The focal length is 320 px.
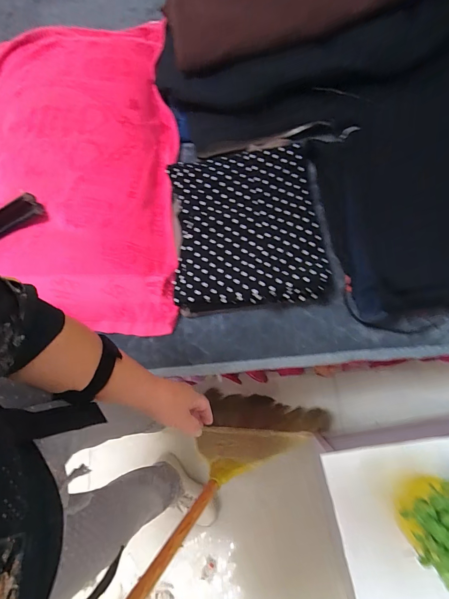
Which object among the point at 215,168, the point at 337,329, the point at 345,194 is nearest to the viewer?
the point at 337,329

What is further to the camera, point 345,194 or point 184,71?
point 345,194

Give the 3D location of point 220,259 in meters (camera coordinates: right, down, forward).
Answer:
(-0.007, -0.070, 0.555)

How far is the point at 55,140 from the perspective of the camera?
0.65 metres

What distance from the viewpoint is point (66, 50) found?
71.8 centimetres

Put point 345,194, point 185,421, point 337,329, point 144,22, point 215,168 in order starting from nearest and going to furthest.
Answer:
point 185,421, point 337,329, point 215,168, point 345,194, point 144,22

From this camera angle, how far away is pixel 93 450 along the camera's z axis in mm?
827

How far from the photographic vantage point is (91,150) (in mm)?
632

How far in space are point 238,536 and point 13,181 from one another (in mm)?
1086

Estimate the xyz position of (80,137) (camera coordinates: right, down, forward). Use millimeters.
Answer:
(-291, -328, 641)

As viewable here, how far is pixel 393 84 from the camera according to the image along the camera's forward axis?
1.881 feet

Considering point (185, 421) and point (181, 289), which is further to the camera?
point (181, 289)

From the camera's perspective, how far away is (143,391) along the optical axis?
1.277ft

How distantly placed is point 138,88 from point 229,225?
14.56 inches

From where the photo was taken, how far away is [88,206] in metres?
0.59

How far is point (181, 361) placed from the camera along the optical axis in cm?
59.2

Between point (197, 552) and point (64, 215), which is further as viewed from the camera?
point (197, 552)

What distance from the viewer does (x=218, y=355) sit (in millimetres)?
584

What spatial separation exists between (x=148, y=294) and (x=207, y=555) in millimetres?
835

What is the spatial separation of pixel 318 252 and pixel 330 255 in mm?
26

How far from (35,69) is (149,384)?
73.7 cm

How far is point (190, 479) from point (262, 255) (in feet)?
2.44

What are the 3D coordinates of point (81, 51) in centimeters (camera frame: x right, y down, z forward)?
(-32.2, -55.9, 71.3)
